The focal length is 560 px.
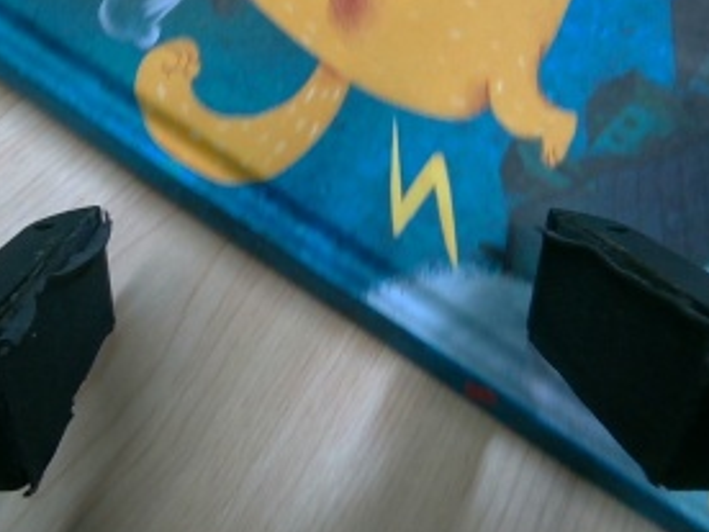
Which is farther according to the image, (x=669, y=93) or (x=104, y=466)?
(x=669, y=93)

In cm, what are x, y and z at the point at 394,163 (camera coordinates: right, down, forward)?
(0.7, -1.8, 10.1)

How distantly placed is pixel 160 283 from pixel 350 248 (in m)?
0.037

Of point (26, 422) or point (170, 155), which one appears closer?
point (26, 422)

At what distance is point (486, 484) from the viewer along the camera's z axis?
0.105 meters

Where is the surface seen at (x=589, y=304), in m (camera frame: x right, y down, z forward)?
(0.033, 0.005, 0.084)

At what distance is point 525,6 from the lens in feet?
0.353

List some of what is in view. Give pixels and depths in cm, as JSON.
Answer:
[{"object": "book", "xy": [458, 101], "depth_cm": 10.4}]

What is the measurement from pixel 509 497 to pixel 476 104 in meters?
0.072

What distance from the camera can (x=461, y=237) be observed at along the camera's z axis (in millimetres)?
101

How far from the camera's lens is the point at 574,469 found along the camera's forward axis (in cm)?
11.0

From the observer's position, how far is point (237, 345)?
0.336 ft

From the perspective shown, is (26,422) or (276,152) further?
(276,152)

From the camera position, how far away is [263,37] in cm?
10.2

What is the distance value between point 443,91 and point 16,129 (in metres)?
0.086

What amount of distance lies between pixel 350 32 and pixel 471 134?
0.097 feet

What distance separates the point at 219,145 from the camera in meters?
0.098

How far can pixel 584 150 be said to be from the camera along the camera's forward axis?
10.5cm
